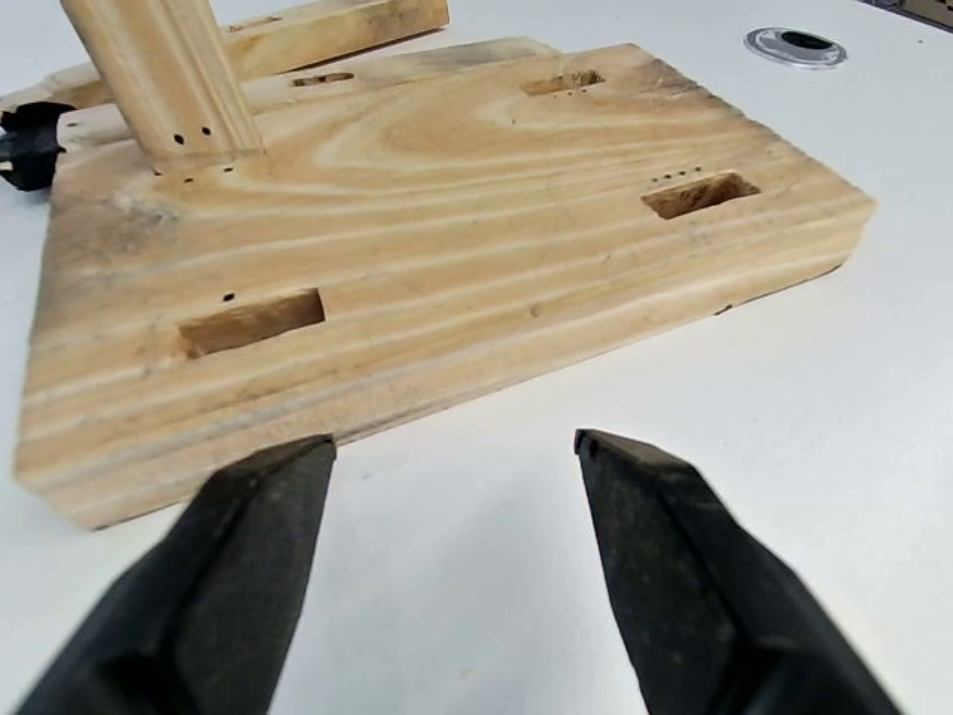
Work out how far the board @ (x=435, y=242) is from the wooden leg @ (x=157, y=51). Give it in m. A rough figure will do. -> roughly 0.11 m
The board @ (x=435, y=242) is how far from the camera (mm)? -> That's 146 mm.
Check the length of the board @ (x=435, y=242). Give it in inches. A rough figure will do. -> That's around 10 in.
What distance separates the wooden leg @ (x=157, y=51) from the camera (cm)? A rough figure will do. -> Roughly 14 cm.
